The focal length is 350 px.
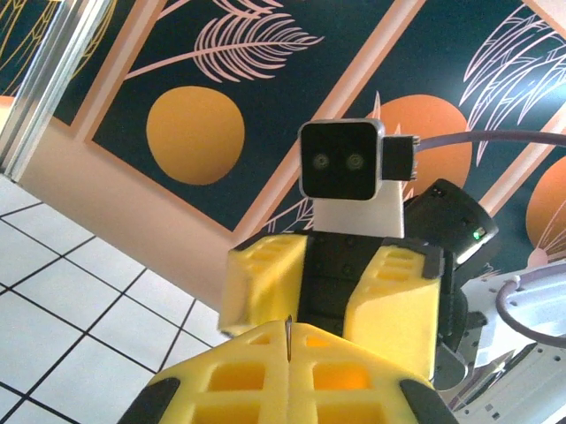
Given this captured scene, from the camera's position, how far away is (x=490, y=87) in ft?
1.990

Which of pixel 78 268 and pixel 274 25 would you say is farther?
pixel 274 25

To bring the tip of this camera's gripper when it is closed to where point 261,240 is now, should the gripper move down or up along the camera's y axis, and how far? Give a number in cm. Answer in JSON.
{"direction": "up", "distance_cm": 2.2}

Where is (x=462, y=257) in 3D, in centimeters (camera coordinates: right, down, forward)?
(12.6, 3.0, 24.2)

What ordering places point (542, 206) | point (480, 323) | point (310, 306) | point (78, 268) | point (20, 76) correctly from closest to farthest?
point (310, 306) < point (480, 323) < point (78, 268) < point (20, 76) < point (542, 206)

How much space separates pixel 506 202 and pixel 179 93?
0.642m

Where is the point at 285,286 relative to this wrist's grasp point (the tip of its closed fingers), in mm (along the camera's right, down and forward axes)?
(0, -4, 54)

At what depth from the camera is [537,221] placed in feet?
2.214

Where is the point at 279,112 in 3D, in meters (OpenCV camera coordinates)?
(-0.002, -0.180, 0.622)

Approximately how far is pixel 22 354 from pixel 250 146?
17.40 inches

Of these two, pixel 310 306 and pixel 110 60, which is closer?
pixel 310 306

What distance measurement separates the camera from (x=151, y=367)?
17.06 inches

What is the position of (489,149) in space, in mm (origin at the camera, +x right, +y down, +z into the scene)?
(382, -118, 636)

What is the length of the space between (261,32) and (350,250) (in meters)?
0.521

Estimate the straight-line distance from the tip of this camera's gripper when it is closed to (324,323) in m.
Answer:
0.093

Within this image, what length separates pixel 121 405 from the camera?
369 mm

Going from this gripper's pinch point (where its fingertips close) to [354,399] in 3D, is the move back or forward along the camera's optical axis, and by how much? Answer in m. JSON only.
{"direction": "back", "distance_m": 0.035}

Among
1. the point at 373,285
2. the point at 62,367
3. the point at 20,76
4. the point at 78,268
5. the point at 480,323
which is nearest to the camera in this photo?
the point at 373,285

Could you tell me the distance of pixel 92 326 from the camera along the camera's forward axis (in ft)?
1.414

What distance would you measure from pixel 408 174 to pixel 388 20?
1.689ft

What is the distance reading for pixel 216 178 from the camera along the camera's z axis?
2.142ft

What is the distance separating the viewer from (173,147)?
638 mm

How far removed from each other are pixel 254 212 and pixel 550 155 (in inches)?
22.02

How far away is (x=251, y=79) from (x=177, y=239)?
328 millimetres

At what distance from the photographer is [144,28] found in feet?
1.919

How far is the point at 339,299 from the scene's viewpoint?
0.184 meters

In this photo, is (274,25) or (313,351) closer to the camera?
(313,351)
